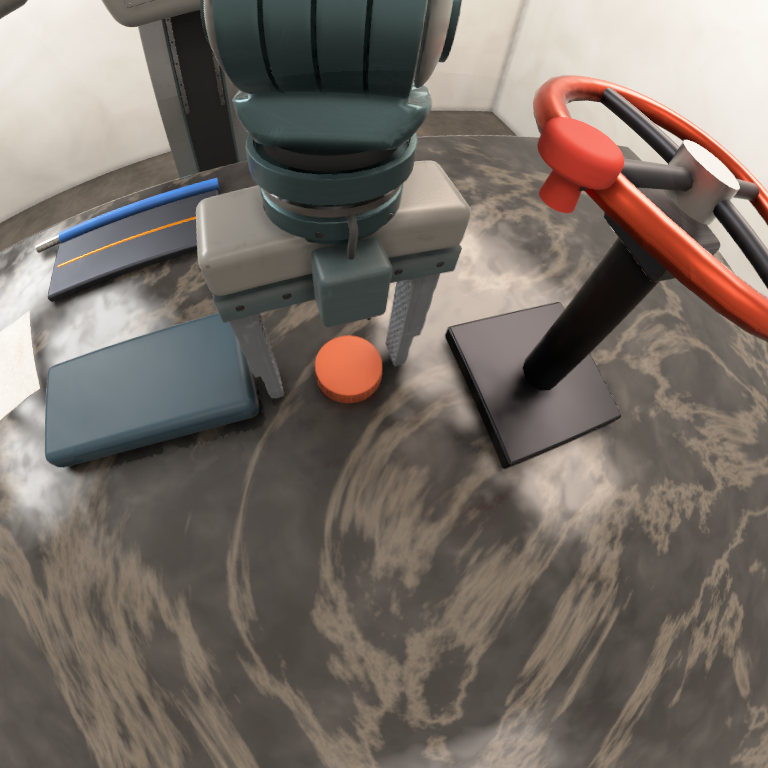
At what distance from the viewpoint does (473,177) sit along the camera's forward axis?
465mm

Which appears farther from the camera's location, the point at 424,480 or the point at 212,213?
the point at 424,480

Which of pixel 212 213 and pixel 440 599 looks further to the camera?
pixel 440 599

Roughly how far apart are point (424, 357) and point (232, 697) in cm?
31.7

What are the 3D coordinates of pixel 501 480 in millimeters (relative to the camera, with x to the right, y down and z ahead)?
(93, 77, 302)

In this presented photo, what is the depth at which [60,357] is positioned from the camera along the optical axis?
0.309 m

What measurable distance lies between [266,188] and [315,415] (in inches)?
8.00

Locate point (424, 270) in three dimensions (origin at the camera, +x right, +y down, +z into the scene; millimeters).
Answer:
(22, -61, 207)

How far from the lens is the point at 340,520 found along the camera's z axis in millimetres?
279

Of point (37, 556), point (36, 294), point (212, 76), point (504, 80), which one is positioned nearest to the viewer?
point (37, 556)

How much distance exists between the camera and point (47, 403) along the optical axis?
0.261m

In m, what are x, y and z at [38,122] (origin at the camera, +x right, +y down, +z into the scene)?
(-1.603, -1.213, 1.061)

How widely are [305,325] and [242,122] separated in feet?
0.764

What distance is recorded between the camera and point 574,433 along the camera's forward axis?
30.7 centimetres

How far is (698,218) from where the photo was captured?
0.138m

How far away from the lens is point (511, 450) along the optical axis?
0.973 feet

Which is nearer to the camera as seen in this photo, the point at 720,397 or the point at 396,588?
the point at 396,588

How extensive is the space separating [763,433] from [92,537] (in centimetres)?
73.7

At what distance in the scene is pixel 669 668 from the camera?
23.3 centimetres

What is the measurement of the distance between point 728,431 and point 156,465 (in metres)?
0.589

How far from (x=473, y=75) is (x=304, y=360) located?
225.8 cm

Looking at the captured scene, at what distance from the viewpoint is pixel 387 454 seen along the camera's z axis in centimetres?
30.4

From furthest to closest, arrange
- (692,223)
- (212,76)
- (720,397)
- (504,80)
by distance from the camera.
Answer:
(504,80) → (212,76) → (720,397) → (692,223)
